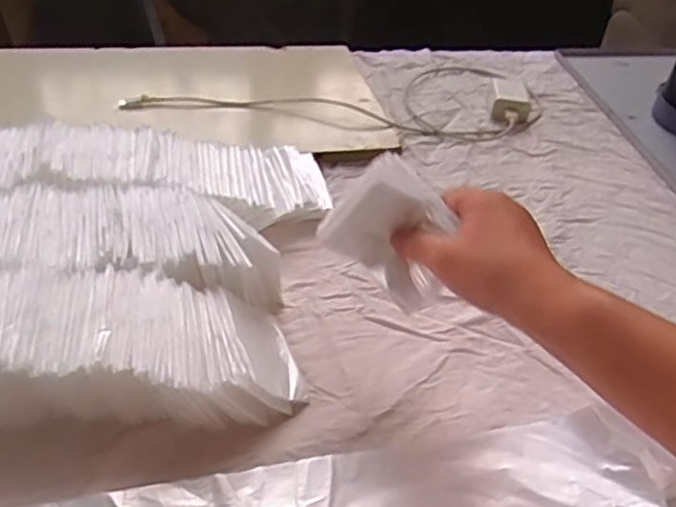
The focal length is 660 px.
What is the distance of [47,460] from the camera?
1.389 feet

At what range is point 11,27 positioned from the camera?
4.475 feet

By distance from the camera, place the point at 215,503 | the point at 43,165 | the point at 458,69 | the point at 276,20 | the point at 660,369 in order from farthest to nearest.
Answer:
the point at 276,20 > the point at 458,69 > the point at 43,165 > the point at 215,503 > the point at 660,369

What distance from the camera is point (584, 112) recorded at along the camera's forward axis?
79.3cm

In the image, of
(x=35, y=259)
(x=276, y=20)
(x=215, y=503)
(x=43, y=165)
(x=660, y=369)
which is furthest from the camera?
(x=276, y=20)

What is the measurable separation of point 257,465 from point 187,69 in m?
1.648

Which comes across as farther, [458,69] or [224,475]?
[458,69]

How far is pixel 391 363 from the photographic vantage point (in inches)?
19.51

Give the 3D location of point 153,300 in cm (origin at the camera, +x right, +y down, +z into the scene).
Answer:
(-12.3, 3.2, 43.9)

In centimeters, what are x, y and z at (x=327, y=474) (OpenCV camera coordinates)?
(-0.7, 13.9, 41.5)

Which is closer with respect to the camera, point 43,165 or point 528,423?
point 528,423

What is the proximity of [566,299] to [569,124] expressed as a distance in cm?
48.8

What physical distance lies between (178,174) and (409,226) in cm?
22.3

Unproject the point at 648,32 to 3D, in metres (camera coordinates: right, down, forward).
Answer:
(0.631, -0.448, 1.334)

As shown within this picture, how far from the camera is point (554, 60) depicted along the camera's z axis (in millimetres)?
885

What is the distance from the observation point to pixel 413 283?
42.7 centimetres

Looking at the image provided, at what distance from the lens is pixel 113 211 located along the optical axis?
1.621 ft

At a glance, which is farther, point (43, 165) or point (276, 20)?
point (276, 20)

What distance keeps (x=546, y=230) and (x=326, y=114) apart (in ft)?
0.896

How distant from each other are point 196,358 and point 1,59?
1.763ft

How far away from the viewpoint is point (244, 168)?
595 mm

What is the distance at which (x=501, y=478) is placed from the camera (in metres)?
0.431

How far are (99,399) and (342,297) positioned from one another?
0.210m
